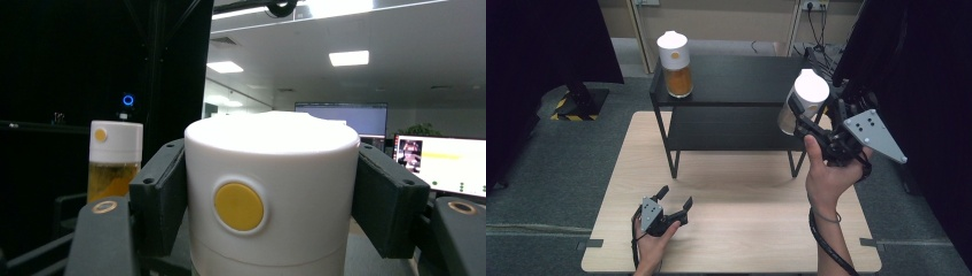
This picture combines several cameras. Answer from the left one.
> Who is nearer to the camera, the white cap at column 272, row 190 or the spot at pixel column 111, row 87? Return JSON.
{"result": "white cap at column 272, row 190"}
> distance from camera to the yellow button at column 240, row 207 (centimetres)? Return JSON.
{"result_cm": 7.0}
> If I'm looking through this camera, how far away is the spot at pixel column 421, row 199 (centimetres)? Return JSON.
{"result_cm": 7.1}
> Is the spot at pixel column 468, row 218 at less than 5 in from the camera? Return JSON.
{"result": true}
